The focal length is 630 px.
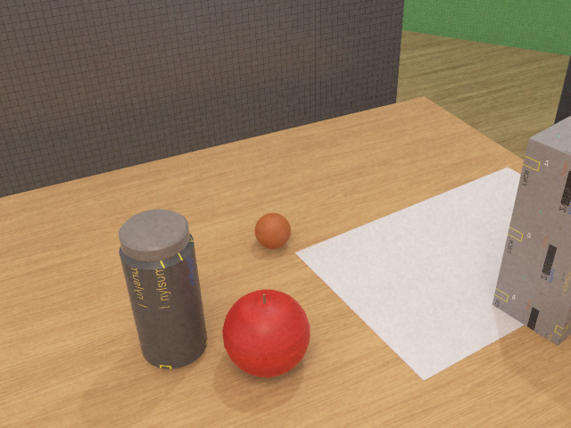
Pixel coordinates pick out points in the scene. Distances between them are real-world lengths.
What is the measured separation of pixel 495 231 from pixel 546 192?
0.217 m

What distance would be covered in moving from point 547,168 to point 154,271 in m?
0.348

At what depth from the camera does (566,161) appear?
530mm

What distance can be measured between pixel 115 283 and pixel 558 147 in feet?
1.562

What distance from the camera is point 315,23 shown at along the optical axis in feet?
3.410

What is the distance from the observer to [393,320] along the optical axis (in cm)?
65.0

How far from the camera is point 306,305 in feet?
2.208

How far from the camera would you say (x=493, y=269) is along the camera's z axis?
2.332 feet

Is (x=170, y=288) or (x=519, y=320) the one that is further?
(x=519, y=320)

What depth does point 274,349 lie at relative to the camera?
55.1 cm

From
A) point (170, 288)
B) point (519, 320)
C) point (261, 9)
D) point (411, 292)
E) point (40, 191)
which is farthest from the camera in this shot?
point (261, 9)

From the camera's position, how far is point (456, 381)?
23.03 inches

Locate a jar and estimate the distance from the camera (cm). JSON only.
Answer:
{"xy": [163, 287], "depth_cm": 54.1}

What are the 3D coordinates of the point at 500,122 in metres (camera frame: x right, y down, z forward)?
(0.938, -0.398, 2.750)

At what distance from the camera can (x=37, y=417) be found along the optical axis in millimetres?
564

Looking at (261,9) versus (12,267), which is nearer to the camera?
(12,267)

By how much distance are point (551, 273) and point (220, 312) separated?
0.330 m

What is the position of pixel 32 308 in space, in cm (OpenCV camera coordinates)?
(-27.2, 10.2, 68.0)
